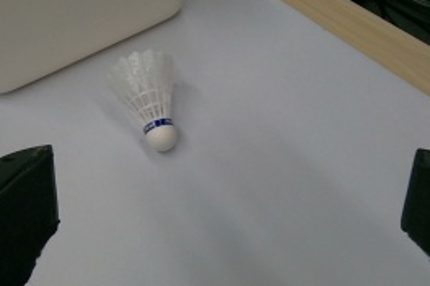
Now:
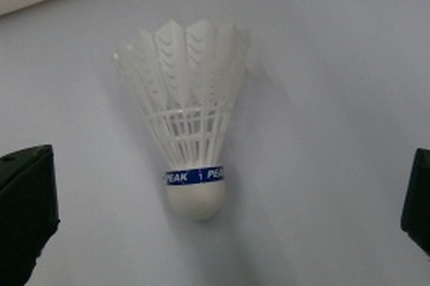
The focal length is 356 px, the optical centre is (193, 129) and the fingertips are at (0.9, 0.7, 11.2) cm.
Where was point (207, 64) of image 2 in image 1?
[154, 68]
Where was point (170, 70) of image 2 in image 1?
[137, 73]
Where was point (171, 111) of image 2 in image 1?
[142, 93]
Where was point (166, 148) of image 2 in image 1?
[141, 115]
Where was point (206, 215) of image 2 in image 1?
[166, 148]
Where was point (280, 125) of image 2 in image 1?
[200, 105]
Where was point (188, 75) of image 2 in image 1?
[146, 74]
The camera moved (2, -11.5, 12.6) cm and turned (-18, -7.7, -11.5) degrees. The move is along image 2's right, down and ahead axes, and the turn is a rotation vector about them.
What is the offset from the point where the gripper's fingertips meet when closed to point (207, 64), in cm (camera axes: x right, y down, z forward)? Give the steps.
Same point in image 1: (154, 68)
Lens distortion: small
Without the rotation = (154, 68) rotated by (18, 7.7, 11.5) degrees = (227, -60)
Parallax in y = -60 - 64 = -124 px
Pixels from centre = -60 - 129 = -189 px
Depth = (focal length × move down - pixels from centre × move ahead) / parallax = (356 × (-11.5) - (-189) × 12.6) / (-124) = (-4094 - (-2381.4)) / (-124) = -1712.6 / (-124) = 13.8 cm
Right of the camera = (x - centre x) × depth / focal length = (207 - 193) × 13.8 / 356 = 0.5 cm
Down from the camera = (y - centre y) × depth / focal length = (64 - 129) × 13.8 / 356 = -2.5 cm
Offset = (right, down, depth) - fingertips = (0.5, -2.5, 13.8) - (0.9, 0.7, 11.2) = (-0.4, -3.2, 2.6) cm
Would closing now pinch that exact spot? no
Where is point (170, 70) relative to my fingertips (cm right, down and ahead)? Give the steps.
Same point in image 1: (137, 73)
Lens distortion: small
Without the rotation = (137, 73) rotated by (18, 7.7, 11.5) degrees = (207, -57)
Parallax in y = -57 - 70 = -127 px
Pixels from centre = -57 - 129 = -186 px
Depth = (focal length × move down - pixels from centre × move ahead) / parallax = (356 × (-11.5) - (-186) × 12.6) / (-127) = (-4094 - (-2343.6)) / (-127) = -1750.4 / (-127) = 13.8 cm
Right of the camera = (x - centre x) × depth / focal length = (170 - 193) × 13.8 / 356 = -0.9 cm
Down from the camera = (y - centre y) × depth / focal length = (70 - 129) × 13.8 / 356 = -2.3 cm
Offset = (right, down, depth) - fingertips = (-0.9, -2.3, 13.8) - (0.9, 0.7, 11.2) = (-1.8, -3.0, 2.6) cm
Would closing now pinch that exact spot? no
